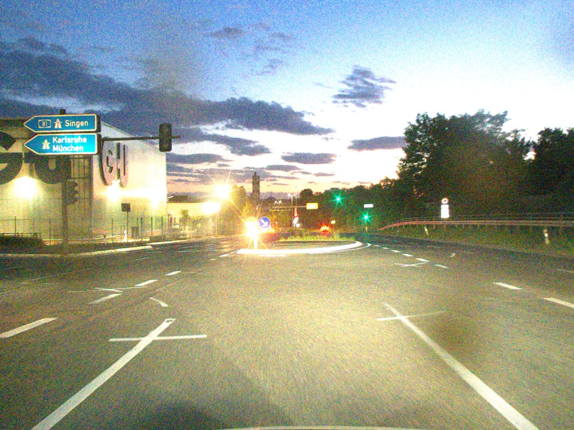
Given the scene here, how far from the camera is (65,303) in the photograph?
11.4 m

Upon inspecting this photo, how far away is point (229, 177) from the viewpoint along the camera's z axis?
2842 cm

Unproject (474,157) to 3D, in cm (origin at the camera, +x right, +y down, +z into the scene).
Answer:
(1723, -508, 5290)

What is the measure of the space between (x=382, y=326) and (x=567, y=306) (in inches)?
163

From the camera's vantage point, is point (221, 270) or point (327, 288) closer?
point (327, 288)

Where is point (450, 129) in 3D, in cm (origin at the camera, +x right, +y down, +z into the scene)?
(1847, -923, 6484)

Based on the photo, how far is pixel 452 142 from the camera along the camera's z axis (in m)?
61.4

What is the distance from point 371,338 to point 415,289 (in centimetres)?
581

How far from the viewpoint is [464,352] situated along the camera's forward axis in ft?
22.7

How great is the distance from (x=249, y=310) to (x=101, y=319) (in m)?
2.44

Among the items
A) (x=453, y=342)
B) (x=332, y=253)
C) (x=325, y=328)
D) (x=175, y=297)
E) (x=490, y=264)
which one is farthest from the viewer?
(x=332, y=253)

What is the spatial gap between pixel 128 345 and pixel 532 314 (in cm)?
649

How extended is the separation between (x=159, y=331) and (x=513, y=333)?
194 inches

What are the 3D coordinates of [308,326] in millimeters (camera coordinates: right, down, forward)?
(320, 1579, 8624)

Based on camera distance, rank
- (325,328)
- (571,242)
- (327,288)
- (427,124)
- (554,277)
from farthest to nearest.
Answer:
(427,124) > (571,242) > (554,277) > (327,288) > (325,328)

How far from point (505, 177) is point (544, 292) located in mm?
43242

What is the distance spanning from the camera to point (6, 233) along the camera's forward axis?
153 feet

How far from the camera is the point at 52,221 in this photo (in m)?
57.8

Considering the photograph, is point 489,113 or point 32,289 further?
point 489,113

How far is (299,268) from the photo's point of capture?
1899 cm

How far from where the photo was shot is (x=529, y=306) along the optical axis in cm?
1036

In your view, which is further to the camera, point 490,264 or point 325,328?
point 490,264

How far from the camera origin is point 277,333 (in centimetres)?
803
